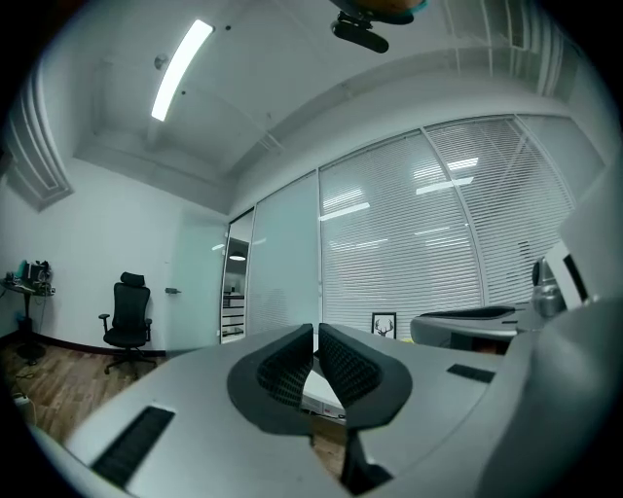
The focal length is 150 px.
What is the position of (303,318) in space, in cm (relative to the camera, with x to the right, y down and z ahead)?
(-8.9, 59.7, 120.6)

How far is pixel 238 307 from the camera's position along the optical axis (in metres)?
2.575

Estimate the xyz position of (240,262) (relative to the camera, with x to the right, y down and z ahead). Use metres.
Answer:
(-1.490, 0.249, 2.834)

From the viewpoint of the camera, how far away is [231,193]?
2.737 m

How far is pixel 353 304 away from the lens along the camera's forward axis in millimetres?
995

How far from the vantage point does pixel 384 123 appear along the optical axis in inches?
43.18

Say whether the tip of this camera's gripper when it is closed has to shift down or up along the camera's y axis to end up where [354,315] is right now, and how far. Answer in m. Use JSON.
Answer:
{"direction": "down", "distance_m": 0.415}

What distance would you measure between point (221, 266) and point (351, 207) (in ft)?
7.953

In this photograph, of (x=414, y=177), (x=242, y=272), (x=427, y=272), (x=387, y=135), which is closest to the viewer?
(x=427, y=272)

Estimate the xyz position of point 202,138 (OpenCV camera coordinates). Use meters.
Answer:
(-1.903, -1.926, 1.807)

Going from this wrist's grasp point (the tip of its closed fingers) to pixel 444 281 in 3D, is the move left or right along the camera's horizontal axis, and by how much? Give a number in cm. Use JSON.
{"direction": "right", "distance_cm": 77.5}

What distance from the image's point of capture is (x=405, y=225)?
35.52 inches

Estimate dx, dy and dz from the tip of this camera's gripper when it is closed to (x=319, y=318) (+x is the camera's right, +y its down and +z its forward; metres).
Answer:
(0.042, 0.494, 0.997)

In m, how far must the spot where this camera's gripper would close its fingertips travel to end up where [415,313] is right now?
0.956

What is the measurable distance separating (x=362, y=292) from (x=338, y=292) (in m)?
0.189

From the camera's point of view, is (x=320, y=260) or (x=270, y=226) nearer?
(x=320, y=260)

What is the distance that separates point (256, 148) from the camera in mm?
2214

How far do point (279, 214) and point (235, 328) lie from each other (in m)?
2.371

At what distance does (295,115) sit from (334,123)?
722mm

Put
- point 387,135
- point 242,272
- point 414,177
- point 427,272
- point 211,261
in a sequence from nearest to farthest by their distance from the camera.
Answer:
point 427,272
point 414,177
point 387,135
point 211,261
point 242,272

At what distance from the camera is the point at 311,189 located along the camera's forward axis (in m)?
1.464

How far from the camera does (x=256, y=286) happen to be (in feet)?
5.508

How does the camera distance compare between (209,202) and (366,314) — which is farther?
(209,202)

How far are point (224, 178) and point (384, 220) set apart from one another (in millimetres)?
3179

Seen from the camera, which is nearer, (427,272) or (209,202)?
(427,272)

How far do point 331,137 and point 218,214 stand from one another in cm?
233.8

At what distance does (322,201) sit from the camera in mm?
1348
